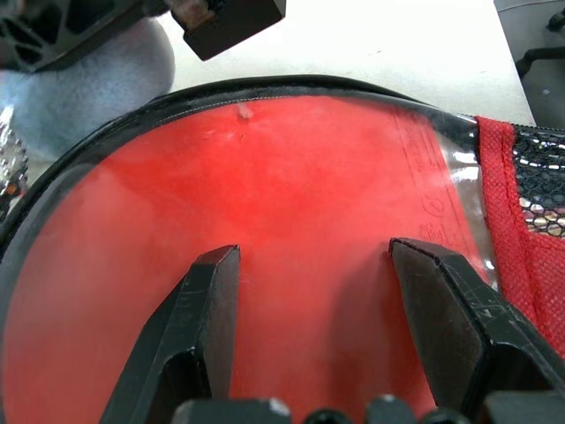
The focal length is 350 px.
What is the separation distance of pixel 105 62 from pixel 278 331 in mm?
96

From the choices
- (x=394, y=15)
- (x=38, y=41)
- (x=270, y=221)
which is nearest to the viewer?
(x=38, y=41)

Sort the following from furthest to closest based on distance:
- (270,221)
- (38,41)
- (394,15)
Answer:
(394,15), (270,221), (38,41)

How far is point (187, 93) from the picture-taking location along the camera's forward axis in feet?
0.45

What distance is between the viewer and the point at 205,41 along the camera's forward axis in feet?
0.31

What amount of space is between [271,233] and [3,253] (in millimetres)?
82

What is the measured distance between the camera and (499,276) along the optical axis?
0.342 feet

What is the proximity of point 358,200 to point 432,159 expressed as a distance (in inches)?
1.32

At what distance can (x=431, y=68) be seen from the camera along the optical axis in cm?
15.8

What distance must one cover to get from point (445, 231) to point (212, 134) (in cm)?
9.0

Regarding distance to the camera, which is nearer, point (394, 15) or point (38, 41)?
point (38, 41)

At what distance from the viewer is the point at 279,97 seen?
14.0cm

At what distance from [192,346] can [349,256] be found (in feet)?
0.21

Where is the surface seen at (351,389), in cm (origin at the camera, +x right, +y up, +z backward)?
(1.9, -4.8, -9.4)

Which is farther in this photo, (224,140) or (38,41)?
(224,140)

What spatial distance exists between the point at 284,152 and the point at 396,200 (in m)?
0.04

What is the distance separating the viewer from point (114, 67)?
0.352ft

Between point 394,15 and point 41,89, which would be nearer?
point 41,89

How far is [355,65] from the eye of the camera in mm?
159

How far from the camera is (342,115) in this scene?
0.14 meters

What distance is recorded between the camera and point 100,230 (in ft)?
0.38

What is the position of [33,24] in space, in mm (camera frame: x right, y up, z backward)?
(-60, 46, -82)

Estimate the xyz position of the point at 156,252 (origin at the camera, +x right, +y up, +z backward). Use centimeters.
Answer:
(-4.1, -1.2, -11.3)
